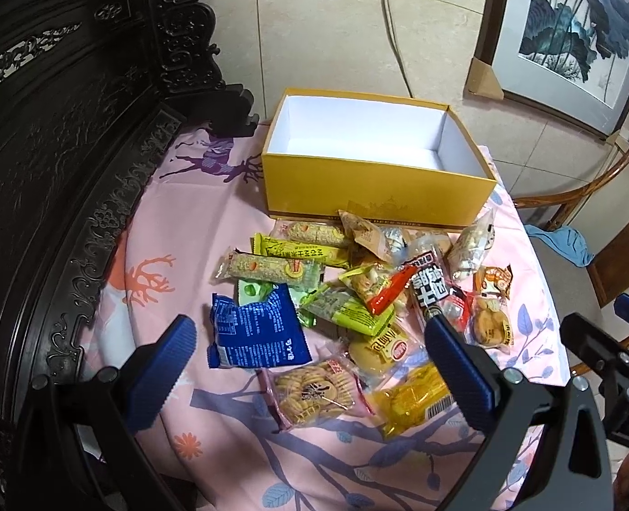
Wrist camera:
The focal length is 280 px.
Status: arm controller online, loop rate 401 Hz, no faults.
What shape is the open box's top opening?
Rectangular
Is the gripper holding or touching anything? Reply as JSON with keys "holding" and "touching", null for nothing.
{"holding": null, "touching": null}
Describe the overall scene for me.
A pile of colourful packaged snacks sits on a pink patterned cloth in front of an empty open box that is yellow outside and white inside. Ornately carved dark furniture is on the left, and a framed picture stands on the tiled floor at the upper right. Black gripper parts with blue pads show along the lower part of the view.
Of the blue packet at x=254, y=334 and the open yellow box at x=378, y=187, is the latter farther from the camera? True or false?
true
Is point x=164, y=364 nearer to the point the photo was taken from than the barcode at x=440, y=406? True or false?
true
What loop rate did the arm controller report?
The arm controller reported a loop rate of 401 Hz.
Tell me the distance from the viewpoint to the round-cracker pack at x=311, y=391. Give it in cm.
roughly 26 centimeters
